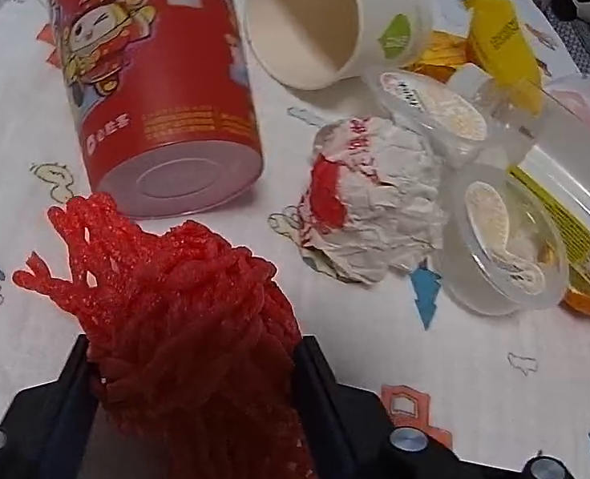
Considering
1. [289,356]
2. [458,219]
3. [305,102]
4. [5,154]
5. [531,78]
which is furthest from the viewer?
[531,78]

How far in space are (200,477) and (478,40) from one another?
10.04 inches

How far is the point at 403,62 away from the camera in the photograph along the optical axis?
242 millimetres

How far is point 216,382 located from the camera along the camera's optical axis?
0.106 m

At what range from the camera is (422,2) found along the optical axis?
9.56 inches

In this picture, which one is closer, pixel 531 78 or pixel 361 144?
pixel 361 144

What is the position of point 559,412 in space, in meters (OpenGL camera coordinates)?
(0.130, -0.080, -0.201)

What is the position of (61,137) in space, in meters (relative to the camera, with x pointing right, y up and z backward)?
(-0.090, 0.040, -0.174)

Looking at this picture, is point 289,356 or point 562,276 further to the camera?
point 562,276

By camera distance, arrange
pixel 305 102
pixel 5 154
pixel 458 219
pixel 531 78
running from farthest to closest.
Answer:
pixel 531 78, pixel 305 102, pixel 458 219, pixel 5 154

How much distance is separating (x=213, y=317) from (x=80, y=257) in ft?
0.148

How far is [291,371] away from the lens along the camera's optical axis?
114 mm

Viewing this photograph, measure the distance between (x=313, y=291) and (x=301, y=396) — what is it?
76 mm

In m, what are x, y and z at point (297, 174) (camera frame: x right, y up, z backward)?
(0.001, 0.028, -0.209)

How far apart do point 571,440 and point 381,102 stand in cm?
18.0

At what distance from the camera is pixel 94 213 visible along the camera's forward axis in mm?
131

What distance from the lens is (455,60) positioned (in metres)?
0.275

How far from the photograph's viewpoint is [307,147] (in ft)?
0.723

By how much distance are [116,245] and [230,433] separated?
5.6cm

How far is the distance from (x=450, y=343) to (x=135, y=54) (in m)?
0.160

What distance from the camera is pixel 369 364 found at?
17.6 cm

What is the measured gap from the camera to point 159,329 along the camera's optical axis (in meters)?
0.106

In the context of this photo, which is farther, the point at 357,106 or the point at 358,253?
the point at 357,106
